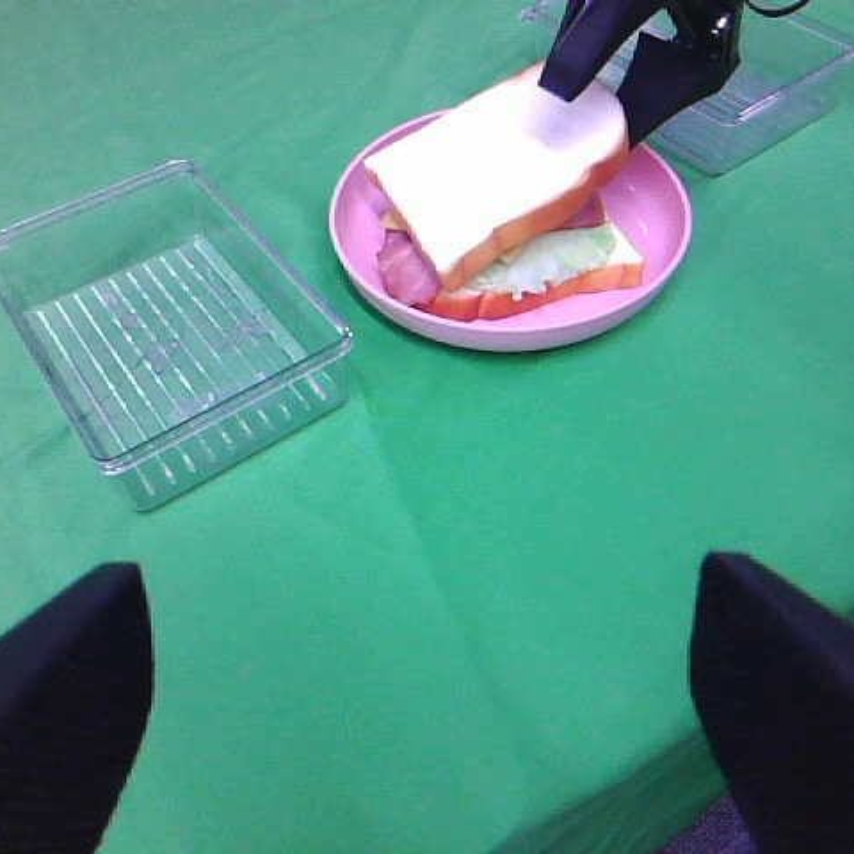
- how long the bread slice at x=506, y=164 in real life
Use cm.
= 13.3
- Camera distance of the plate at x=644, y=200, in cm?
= 53.5
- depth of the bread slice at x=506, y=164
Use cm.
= 48.0
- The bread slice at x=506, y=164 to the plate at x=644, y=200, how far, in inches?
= 4.1
